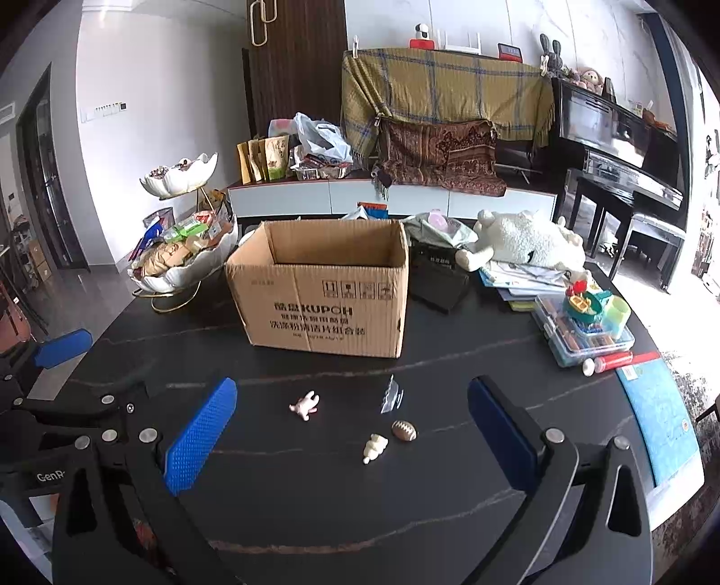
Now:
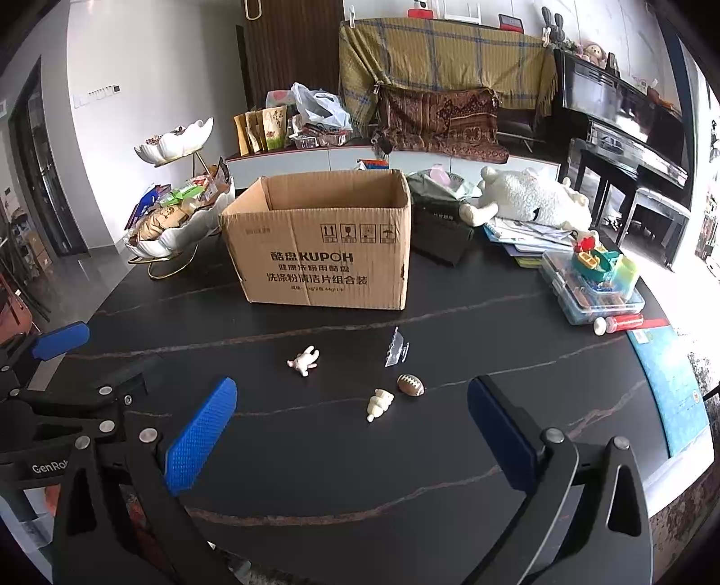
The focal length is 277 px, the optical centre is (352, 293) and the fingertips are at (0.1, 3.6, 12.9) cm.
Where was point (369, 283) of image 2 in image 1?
[367, 334]
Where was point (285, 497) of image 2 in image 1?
[287, 529]
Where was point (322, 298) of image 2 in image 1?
[322, 345]
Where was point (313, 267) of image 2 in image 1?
[314, 318]
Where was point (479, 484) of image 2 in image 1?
[466, 520]
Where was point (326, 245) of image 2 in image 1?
[327, 299]
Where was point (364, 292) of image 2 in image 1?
[362, 341]
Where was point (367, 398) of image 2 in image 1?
[363, 442]
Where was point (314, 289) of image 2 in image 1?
[315, 337]
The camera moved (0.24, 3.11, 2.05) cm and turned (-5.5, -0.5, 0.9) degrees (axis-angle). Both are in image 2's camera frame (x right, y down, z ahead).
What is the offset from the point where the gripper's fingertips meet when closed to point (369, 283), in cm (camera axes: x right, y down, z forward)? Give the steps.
Same point in image 1: (367, 334)
Lens distortion: small
With the camera's turn undone = (367, 334) rotated by (5.5, 0.5, -0.9) degrees = (370, 307)
Disparity in y = 307 - 283 = 24 px
Pixels from centre = 307 - 293 = 14 px
Depth = (focal length · move down - pixels from centre · move ahead) / disparity = (277 · 3.11 - 14 · 2.05) / 24 = (861.47 - 28.7) / 24 = 832.77 / 24 = 34.7 cm
Right of the camera = (x - centre x) · depth / focal length = (369 - 352) · 34.7 / 277 = 2.1 cm
Down from the camera = (y - centre y) · depth / focal length = (283 - 293) · 34.7 / 277 = -1.3 cm
From the fingertips = (right, down, depth) - fingertips = (2.1, -1.3, 34.7) - (0.1, 3.6, 12.9) = (2.0, -4.9, 21.8) cm
Between the fingers? no
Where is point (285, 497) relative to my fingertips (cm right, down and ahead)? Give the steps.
Same point in image 1: (287, 529)
Lens distortion: too large to triangulate
Depth ≈ 20.6 cm
Right of the camera ≈ -6.4 cm
Down from the camera ≈ 19.6 cm
From the fingertips = (right, down, depth) - fingertips = (-6.4, 19.6, 20.6) - (0.1, 3.6, 12.9) = (-6.5, 16.0, 7.7) cm
Between the fingers? no
